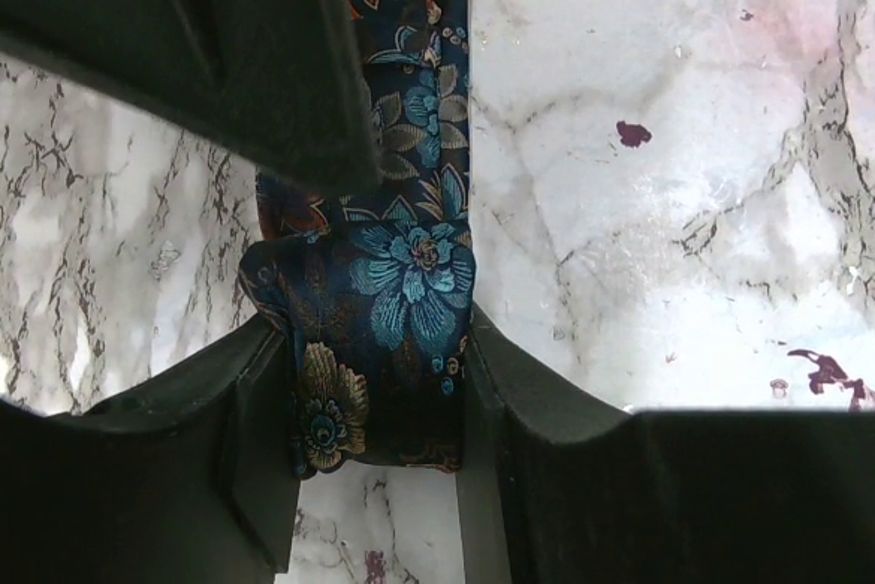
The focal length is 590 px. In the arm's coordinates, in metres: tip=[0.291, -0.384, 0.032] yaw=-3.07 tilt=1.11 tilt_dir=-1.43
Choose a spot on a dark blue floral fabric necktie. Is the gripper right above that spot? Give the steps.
Dark blue floral fabric necktie: pixel (364, 276)
Going straight down, the gripper lands at: (378, 305)
Gap right in the picture ≈ 0.006 m (measured parallel to the ground, though from here the point appears left of the landing spot)
Gap up in the picture ≈ 0.001 m
Picture right, in the arm's axes = (cos(yaw), sin(yaw)) = (cos(-3.07), sin(-3.07)) = (-0.997, -0.072)
Picture up, in the arm's axes = (-sin(yaw), cos(yaw)) = (0.072, -0.997)
Move = gap right × picture right + gap up × picture up = 0.006 × (-0.997, -0.072) + 0.001 × (0.072, -0.997) = (-0.006, -0.001) m
Goal = tip + move = (0.291, -0.384) + (-0.006, -0.001) = (0.285, -0.385) m
Length of the move = √((-0.006)² + (-0.001)²) = 0.006 m
Lined up (within 0.02 m)? 0.006 < 0.02, so yes
